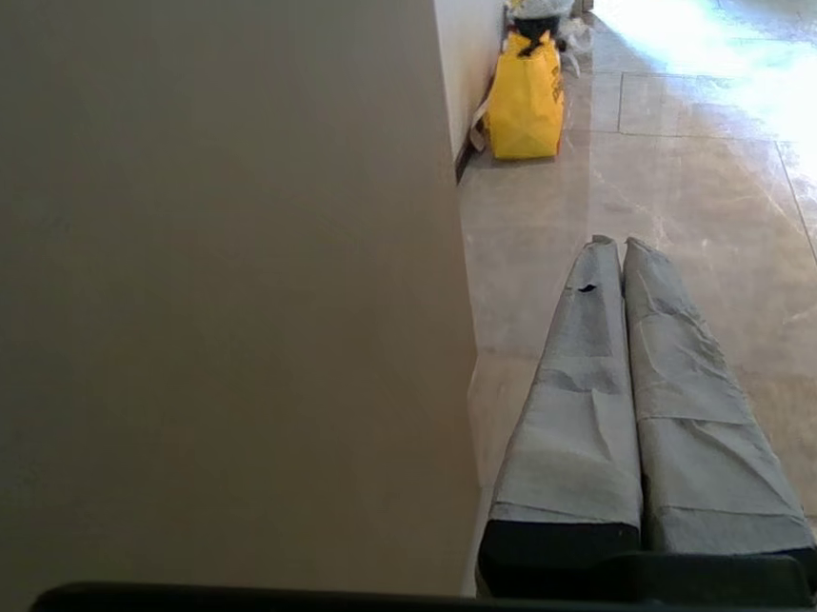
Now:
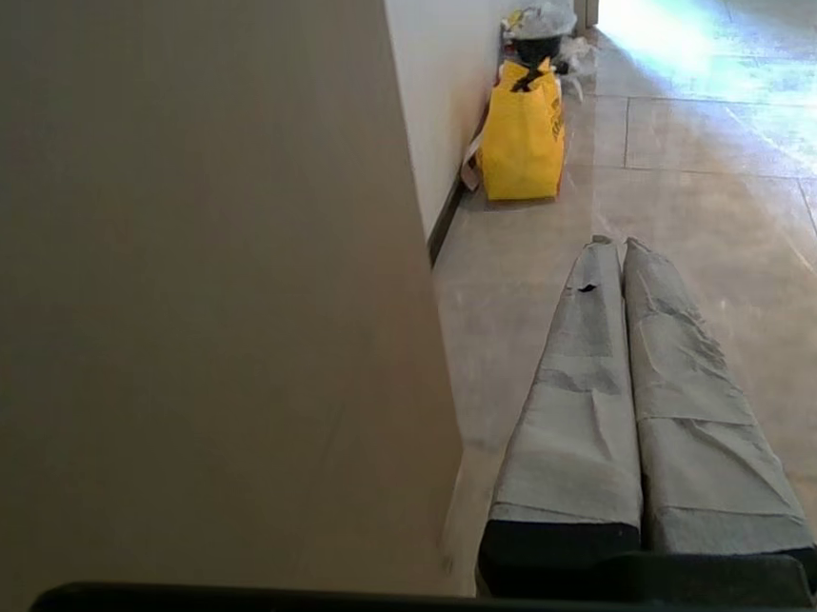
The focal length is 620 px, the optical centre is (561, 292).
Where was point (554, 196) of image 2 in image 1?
[554, 156]
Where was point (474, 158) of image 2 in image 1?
[481, 122]
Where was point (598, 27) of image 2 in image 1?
[593, 11]
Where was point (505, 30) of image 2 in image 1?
[508, 10]
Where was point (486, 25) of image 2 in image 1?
[490, 5]
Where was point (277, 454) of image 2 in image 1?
[378, 219]
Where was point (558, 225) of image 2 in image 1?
[558, 179]
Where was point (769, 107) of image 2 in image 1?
[753, 81]
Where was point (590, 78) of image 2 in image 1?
[587, 56]
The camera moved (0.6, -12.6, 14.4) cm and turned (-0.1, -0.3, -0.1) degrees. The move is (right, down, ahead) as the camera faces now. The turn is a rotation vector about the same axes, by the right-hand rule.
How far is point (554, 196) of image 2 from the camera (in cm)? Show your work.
Same point in image 1: (554, 156)
Lens distortion: small
With the camera's turn undone = (554, 156) rotated by (0.1, 0.3, 0.1) degrees = (557, 155)
Shift in y = 155 - 196 = -41 px
Pixels from centre = 155 - 292 = -137 px
Depth = (focal length * move down - pixels from centre * move ahead) / shift = (620 * (-12.6) - (-137) * 14.4) / (-41) = (-7812 - (-1972.8)) / (-41) = -5839.2 / (-41) = 142.4 cm
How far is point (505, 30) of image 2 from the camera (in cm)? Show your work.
Same point in image 1: (508, 10)
Lens distortion: small
With the camera's turn undone = (508, 10) rotated by (0.1, 0.3, 0.1) degrees = (512, 9)
Shift in y = 9 - 30 = -21 px
Pixels from centre = 9 - 292 = -283 px
Depth = (focal length * move down - pixels from centre * move ahead) / shift = (620 * (-12.6) - (-283) * 14.4) / (-21) = (-7812 - (-4075.2)) / (-21) = -3736.8 / (-21) = 177.9 cm
